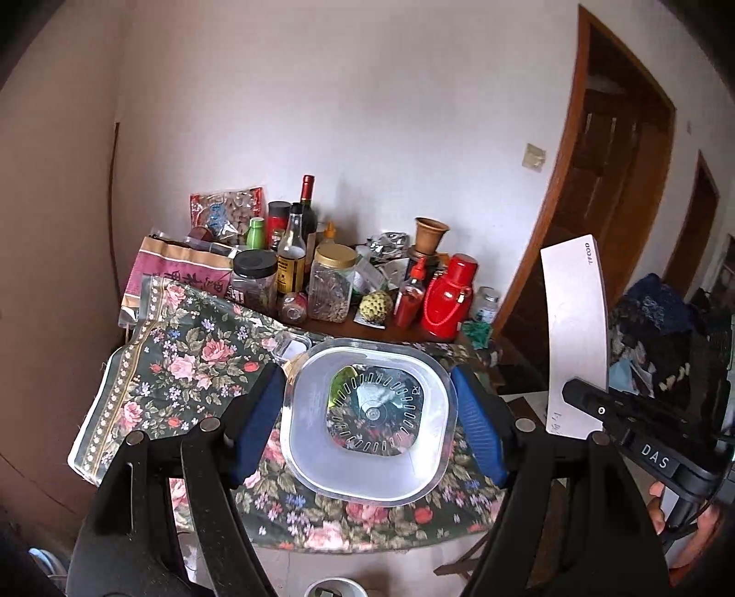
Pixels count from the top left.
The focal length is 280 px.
Is pixel (462,522) or pixel (585,222) the nearer one?

pixel (462,522)

distance camera pixel (577,175)
[cm] Number only.

126.5

If you measured from the camera, would pixel (515,254) or pixel (551,119) be closer?

pixel (551,119)

Quick sanity check: pixel (311,439) more than 8.2 centimetres out from the camera? Answer yes or no.

Yes.

